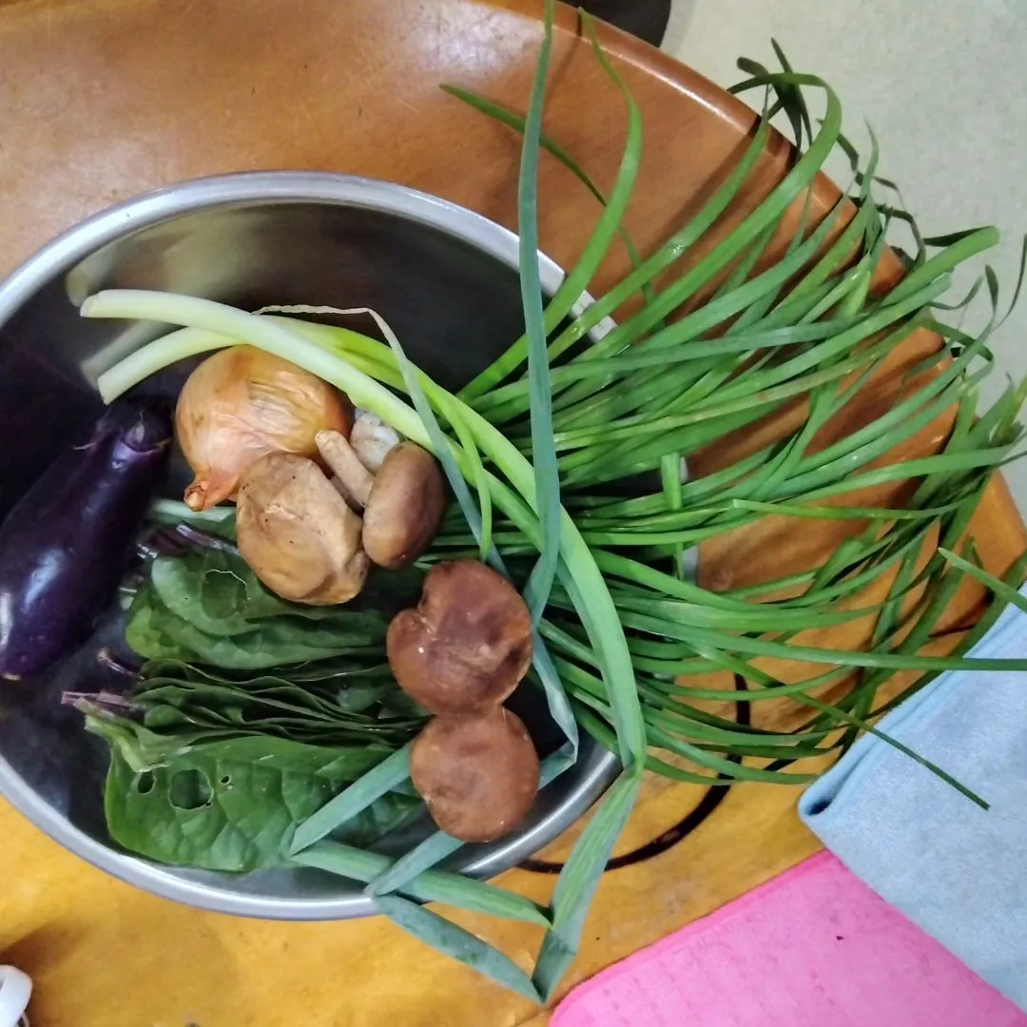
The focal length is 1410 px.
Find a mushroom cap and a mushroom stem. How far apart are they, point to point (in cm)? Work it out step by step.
Mushroom cap: at (460, 640), depth ≈ 58.3 cm
Mushroom stem: at (345, 465), depth ≈ 63.3 cm
Gap across the image ≈ 9.1 cm
Depth gap = 63.3 - 58.3 = 5.0 cm
Distance = √(gap across the image² + depth gap²) = √(9.1² + 5.0²) = 10.4 cm
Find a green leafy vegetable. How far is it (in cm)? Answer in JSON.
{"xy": [233, 798], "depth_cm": 61.7}
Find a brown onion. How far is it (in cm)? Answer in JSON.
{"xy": [249, 418], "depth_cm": 62.6}
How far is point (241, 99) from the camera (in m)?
0.607
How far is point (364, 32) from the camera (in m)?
0.606
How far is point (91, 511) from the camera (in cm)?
63.9
